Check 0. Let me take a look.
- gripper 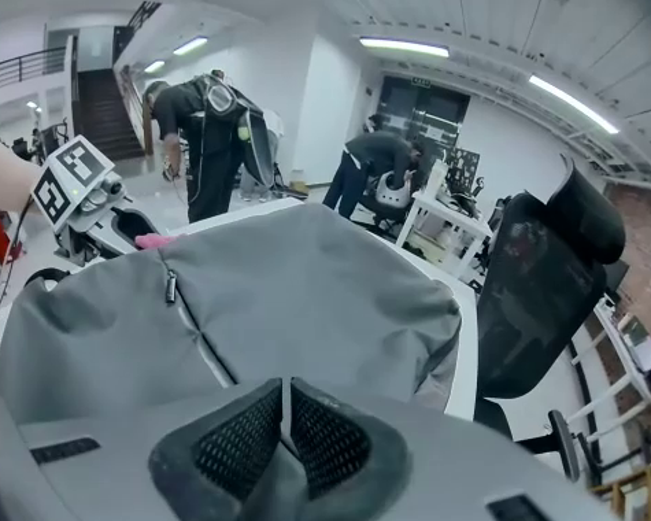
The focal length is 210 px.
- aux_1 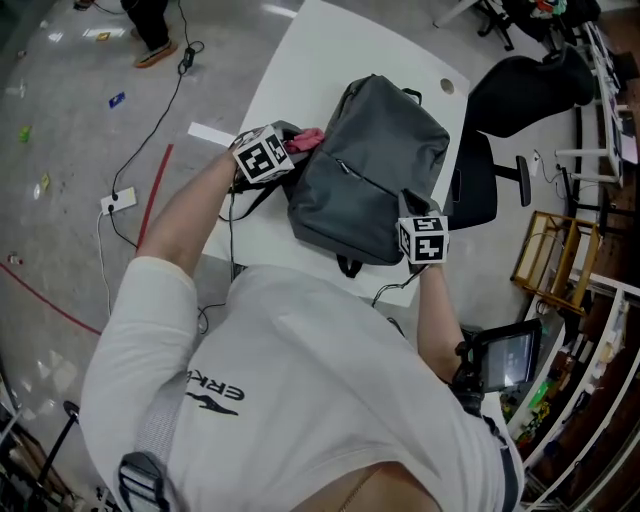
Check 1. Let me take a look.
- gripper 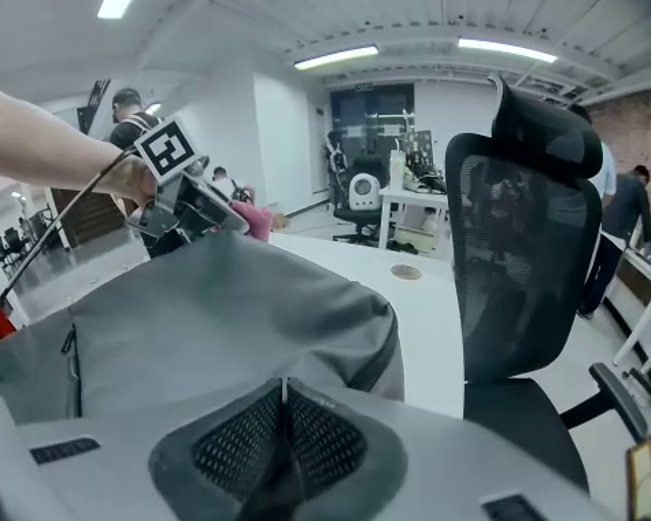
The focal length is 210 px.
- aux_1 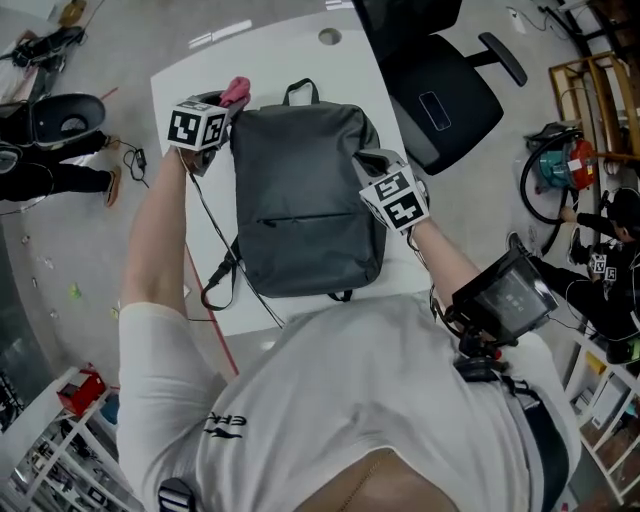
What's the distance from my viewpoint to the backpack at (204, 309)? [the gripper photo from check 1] 0.17 metres.
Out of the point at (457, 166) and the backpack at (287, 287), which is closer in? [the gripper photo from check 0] The backpack at (287, 287).
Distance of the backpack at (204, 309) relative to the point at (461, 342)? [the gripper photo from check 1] 0.29 metres.
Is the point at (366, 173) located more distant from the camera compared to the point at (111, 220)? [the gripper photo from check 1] Nope.
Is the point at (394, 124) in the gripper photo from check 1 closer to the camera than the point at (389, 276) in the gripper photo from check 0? Nope.
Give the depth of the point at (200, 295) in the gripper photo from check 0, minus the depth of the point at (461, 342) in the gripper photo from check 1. -0.06 metres.
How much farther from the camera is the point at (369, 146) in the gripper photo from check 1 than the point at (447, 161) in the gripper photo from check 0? 3.06 metres.
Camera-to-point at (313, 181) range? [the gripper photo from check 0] 3.60 metres.
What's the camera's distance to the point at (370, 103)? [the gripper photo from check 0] 3.90 metres.
